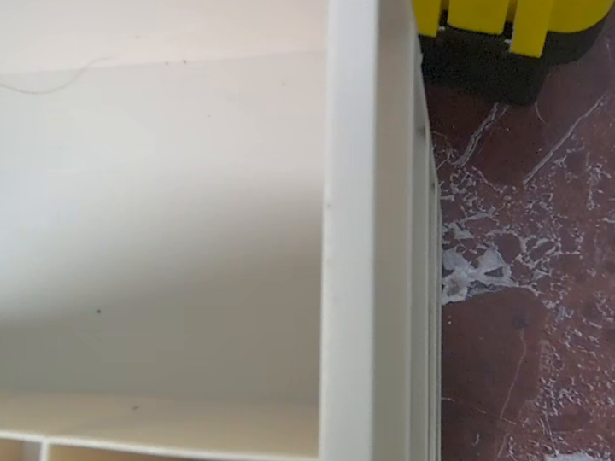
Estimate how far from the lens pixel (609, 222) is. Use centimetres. 33.9
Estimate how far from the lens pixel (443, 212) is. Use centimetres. 36.4
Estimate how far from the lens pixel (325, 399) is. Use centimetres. 7.9
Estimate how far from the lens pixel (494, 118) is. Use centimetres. 36.6
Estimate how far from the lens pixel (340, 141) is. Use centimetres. 8.5
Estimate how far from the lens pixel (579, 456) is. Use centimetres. 32.2
